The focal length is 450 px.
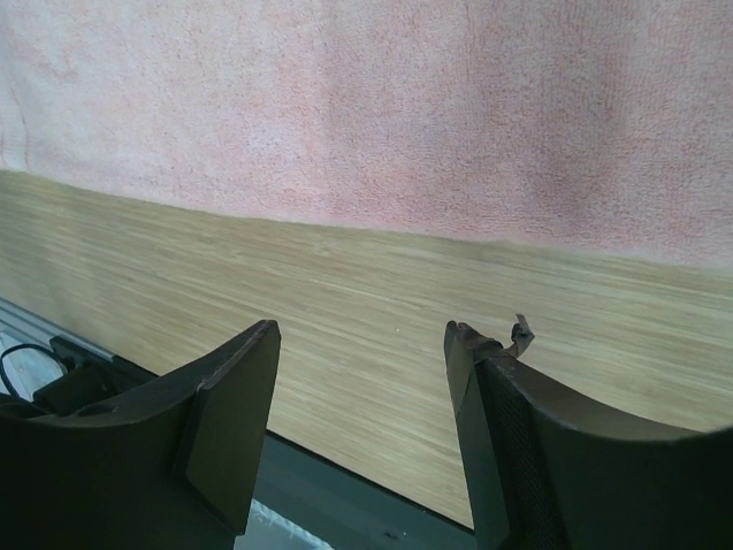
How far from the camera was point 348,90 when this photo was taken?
0.716 feet

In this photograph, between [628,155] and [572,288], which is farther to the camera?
[572,288]

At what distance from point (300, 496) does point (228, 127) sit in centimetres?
32.1

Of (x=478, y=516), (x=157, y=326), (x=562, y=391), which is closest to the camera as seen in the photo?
(x=562, y=391)

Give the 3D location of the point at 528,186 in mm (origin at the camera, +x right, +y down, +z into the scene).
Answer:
(70, -38, 193)

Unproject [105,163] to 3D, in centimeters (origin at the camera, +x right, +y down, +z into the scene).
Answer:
(-20.6, -8.8, 35.3)

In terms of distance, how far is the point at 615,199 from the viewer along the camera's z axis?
0.582 ft

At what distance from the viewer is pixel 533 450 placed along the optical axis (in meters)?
0.072

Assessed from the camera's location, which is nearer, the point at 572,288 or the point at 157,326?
the point at 572,288

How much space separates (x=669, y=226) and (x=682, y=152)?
0.028m

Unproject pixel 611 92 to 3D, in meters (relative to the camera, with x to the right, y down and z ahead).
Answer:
(0.090, -0.067, 0.163)

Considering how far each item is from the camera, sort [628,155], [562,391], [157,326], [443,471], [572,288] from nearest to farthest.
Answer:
[562,391], [628,155], [572,288], [443,471], [157,326]

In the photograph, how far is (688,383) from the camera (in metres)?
0.192

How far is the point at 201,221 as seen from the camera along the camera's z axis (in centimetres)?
32.2

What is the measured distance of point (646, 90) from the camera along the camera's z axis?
158 mm

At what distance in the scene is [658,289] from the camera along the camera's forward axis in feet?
0.600

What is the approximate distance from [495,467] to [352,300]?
188 millimetres

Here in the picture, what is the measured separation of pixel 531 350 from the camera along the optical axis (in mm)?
226

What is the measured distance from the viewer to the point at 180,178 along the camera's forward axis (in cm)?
31.2

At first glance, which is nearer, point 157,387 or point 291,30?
point 157,387

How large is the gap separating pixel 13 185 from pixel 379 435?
0.448 m

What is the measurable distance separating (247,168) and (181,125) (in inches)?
2.30

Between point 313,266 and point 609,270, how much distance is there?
0.538 ft
